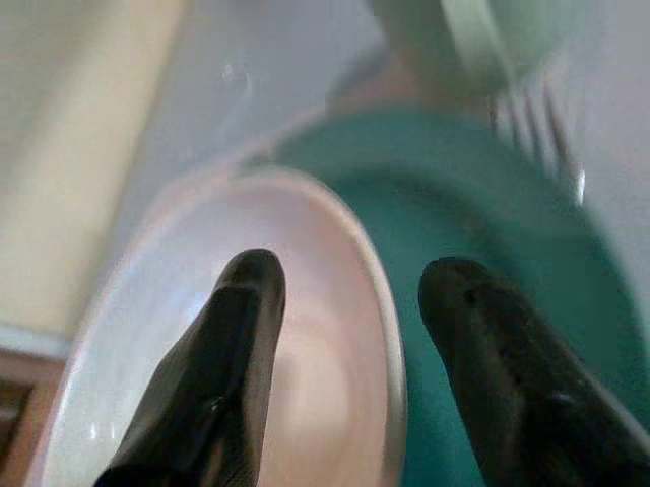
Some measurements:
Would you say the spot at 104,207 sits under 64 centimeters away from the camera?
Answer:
yes
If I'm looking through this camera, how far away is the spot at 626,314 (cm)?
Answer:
10.7 centimeters
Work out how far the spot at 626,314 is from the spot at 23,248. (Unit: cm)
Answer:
41.8 centimeters
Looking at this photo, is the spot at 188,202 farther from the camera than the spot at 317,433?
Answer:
yes
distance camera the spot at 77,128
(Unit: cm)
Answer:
41.0 centimeters
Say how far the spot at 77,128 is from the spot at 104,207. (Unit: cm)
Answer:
8.3 centimeters
